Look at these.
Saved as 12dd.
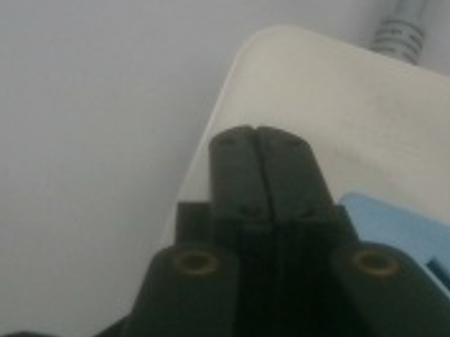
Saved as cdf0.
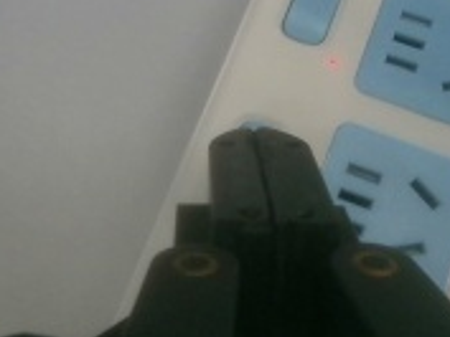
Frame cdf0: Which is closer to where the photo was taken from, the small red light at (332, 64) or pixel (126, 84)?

the small red light at (332, 64)

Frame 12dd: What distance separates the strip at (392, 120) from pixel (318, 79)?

It comes to 1.8 centimeters.

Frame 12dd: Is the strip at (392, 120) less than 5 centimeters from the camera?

no

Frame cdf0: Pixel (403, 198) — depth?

Looks like 12.9 centimeters.

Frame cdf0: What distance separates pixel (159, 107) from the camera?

It's roughly 16.5 centimeters from the lens.

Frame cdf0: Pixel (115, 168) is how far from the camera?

About 16.1 centimeters.

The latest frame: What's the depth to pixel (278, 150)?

9.5 centimeters from the camera.

